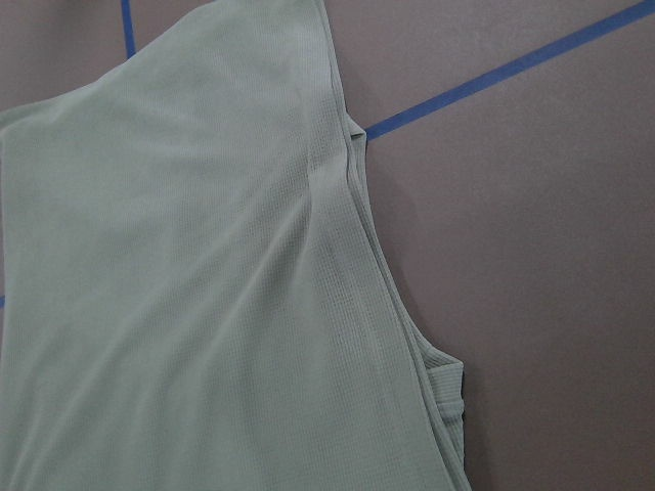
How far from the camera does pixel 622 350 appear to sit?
23.2 cm

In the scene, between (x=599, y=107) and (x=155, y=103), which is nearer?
(x=599, y=107)

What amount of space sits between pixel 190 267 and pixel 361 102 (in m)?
0.168

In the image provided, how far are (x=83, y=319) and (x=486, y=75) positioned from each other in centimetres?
33.9

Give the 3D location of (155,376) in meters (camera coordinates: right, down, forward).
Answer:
(-0.120, 0.092, 0.327)

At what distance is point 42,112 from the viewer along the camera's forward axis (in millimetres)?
465

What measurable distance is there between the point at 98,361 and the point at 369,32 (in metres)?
0.313

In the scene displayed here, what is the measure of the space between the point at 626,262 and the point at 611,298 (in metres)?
0.020

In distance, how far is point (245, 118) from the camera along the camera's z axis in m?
0.365

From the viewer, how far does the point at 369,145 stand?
316 mm

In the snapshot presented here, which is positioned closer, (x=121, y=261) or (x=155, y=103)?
(x=121, y=261)

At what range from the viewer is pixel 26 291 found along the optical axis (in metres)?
0.399

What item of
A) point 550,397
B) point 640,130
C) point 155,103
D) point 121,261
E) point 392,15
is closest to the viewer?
point 550,397

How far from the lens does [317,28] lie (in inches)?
14.31

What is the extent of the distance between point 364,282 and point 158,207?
18.4 centimetres

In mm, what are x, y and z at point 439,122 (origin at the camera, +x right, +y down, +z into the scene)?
(71, -78, 303)

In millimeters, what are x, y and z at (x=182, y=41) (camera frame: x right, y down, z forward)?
(-129, -179, 418)

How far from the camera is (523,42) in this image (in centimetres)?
29.8

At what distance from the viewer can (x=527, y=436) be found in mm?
237

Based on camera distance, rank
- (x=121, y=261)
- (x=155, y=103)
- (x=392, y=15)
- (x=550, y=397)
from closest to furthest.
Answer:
(x=550, y=397) → (x=392, y=15) → (x=121, y=261) → (x=155, y=103)

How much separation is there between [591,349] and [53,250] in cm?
40.4

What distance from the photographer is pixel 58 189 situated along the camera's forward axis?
42.2cm
